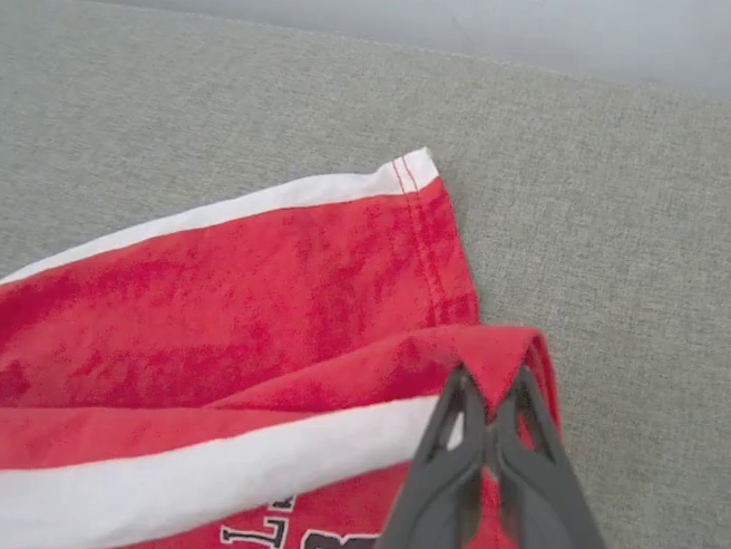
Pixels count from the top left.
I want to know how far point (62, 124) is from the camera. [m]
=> From the lens, point (62, 124) is about 0.321 m away.
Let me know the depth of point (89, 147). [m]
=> The estimated depth of point (89, 147) from the camera is 0.310 m.
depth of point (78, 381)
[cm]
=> The distance from the camera to point (78, 381) is 22.6 cm.
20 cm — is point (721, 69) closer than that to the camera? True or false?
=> false
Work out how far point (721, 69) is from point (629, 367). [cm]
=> The Euclidean distance from point (721, 69) to point (629, 367) measures 27.0 cm.
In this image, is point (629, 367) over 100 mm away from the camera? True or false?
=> true
